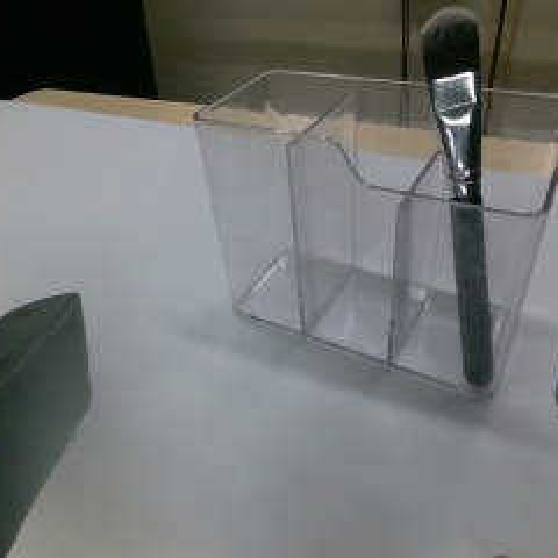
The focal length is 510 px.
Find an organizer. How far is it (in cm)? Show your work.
Pixel: (342, 222)
Edges: (203, 157), (535, 250)
Apparent span = √((535 - 203)² + (250 - 157)²) = 345 px
Actual span ≈ 12.3 cm
Distance from the camera = focal length · actual span / apparent span = 510 · 12.3 / 345 = 18.2 cm
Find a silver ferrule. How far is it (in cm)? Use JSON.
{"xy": [454, 89], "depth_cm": 18.6}
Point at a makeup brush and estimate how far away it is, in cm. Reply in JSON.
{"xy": [452, 59], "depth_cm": 18.4}
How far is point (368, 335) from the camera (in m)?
0.211
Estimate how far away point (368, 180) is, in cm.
23.5
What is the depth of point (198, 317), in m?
0.252
